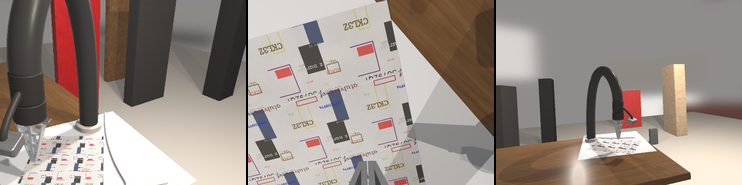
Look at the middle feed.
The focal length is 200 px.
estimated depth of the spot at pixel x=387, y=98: 0.18 metres
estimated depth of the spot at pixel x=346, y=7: 0.15 metres
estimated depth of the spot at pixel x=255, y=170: 0.20 metres
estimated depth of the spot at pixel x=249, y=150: 0.19 metres
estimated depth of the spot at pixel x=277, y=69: 0.16 metres
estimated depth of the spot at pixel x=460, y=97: 0.18 metres
